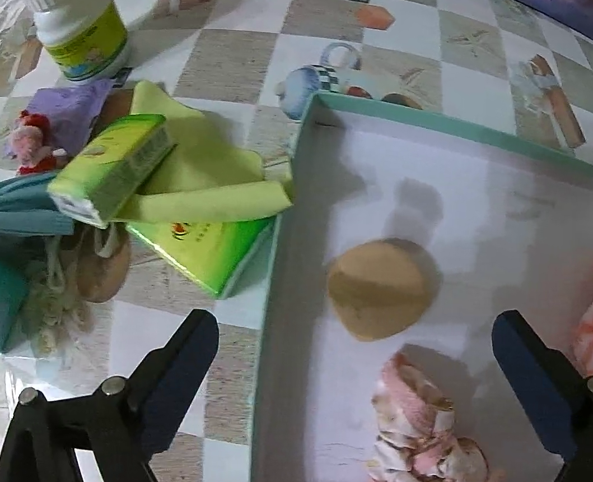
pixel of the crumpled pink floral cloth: (424, 443)
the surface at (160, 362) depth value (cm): 8.4
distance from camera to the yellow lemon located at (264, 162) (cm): No yellow lemon visible.
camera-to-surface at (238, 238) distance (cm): 16.5
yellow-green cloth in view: Yes.
